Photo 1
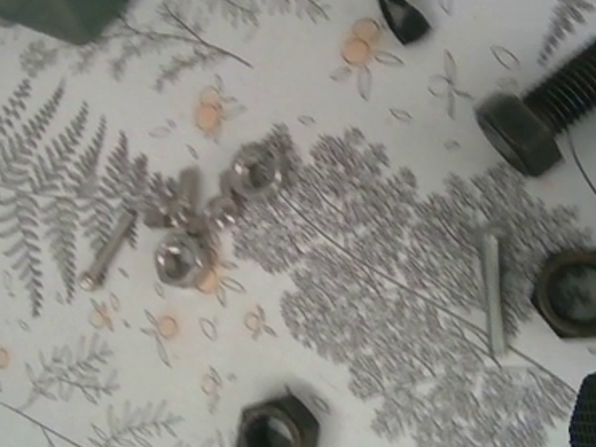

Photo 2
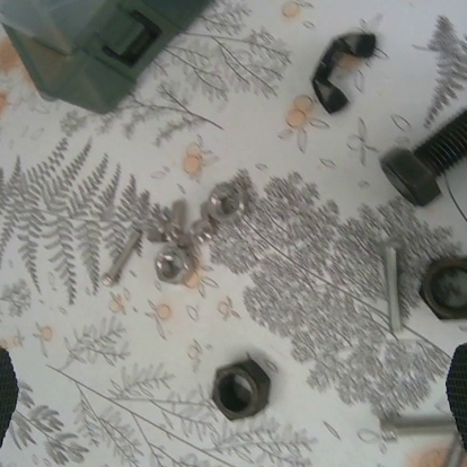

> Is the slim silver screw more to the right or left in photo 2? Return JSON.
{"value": "left"}
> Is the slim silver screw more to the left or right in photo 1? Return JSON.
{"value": "left"}
